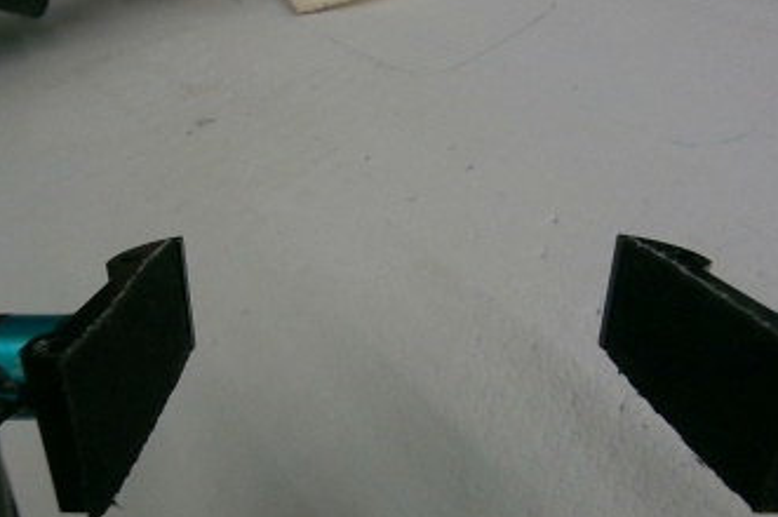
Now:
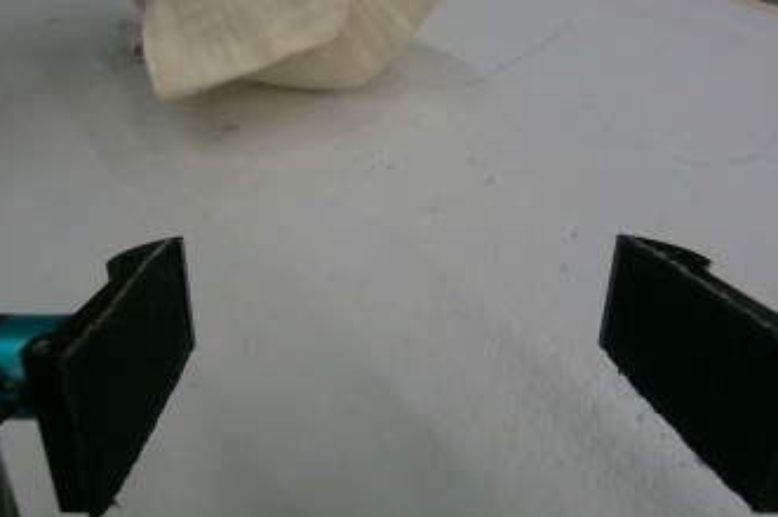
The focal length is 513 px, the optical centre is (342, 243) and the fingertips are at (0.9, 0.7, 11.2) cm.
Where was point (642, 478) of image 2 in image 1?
[623, 470]
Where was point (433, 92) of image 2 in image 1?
[412, 79]
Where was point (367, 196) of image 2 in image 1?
[342, 187]
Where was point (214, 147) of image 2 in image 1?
[188, 141]
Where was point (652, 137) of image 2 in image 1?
[637, 118]
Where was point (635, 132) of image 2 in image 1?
[620, 114]
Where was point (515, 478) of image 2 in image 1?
[491, 474]
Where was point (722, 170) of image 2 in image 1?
[710, 150]
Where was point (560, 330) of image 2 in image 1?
[540, 319]
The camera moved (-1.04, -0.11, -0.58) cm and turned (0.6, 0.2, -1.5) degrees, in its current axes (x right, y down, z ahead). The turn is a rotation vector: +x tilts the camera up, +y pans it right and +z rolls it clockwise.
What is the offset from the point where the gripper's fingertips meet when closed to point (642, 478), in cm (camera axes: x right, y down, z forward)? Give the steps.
Same point in image 1: (623, 470)
Lens distortion: small
Without the rotation = (623, 470) rotated by (-0.6, -0.2, 1.5) degrees = (616, 483)
Shift in x = 616 - 642 = -26 px
Pixels from centre = 616 - 342 = 274 px
Depth = (focal length × move right - pixels from centre × move ahead) / shift = (513 × (-1.04) - 274 × (-0.58)) / (-26) = (-533.52 - (-158.92)) / (-26) = -374.6 / (-26) = 14.4 cm
Right of the camera = (x - centre x) × depth / focal length = (642 - 342) × 14.4 / 513 = 8.4 cm
Down from the camera = (y - centre y) × depth / focal length = (478 - 243) × 14.4 / 513 = 6.6 cm
Offset = (right, down, depth) - fingertips = (8.4, 6.6, 14.4) - (0.9, 0.7, 11.2) = (7.5, 5.9, 3.2) cm
Is that point where the fingertips would close? no
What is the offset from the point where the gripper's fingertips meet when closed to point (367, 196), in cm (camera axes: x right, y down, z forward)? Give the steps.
Same point in image 1: (342, 187)
Lens distortion: small
Without the rotation = (342, 187) rotated by (-0.6, -0.2, 1.5) degrees = (342, 192)
Shift in x = 342 - 367 = -25 px
Pixels from centre = 342 - 342 = 0 px
Depth = (focal length × move right - pixels from centre × move ahead) / shift = (513 × (-1.04) - 0 × (-0.58)) / (-25) = (-533.52 - 0) / (-25) = -533.52 / (-25) = 21.3 cm
Right of the camera = (x - centre x) × depth / focal length = (367 - 342) × 21.3 / 513 = 1.0 cm
Down from the camera = (y - centre y) × depth / focal length = (196 - 243) × 21.3 / 513 = -2.0 cm
Offset = (right, down, depth) - fingertips = (1.0, -2.0, 21.3) - (0.9, 0.7, 11.2) = (0.1, -2.7, 10.1) cm
Is that point where the fingertips would close? no
